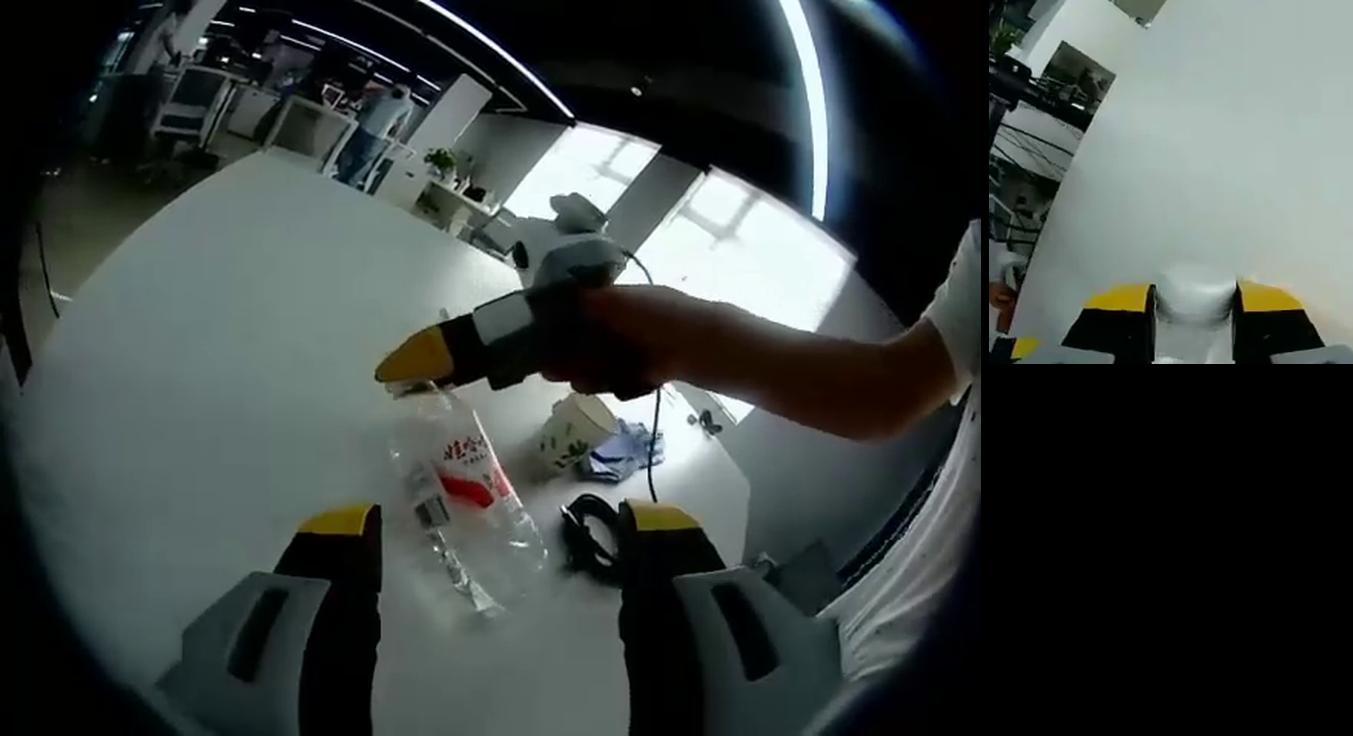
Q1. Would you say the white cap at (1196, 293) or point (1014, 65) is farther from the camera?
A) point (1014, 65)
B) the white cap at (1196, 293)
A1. A

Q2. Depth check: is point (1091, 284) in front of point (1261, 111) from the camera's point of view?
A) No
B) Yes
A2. A

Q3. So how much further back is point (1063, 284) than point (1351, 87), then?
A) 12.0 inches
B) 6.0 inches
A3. B

